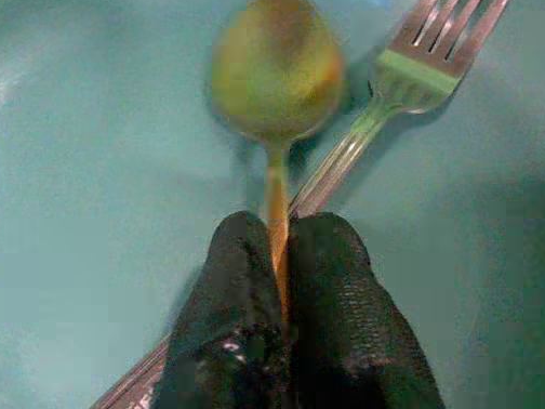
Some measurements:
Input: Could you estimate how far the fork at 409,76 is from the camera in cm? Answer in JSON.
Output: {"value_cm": 11.6}
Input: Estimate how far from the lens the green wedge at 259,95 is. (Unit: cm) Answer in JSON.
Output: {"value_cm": null}
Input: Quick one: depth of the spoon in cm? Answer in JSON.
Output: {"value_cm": 11.3}
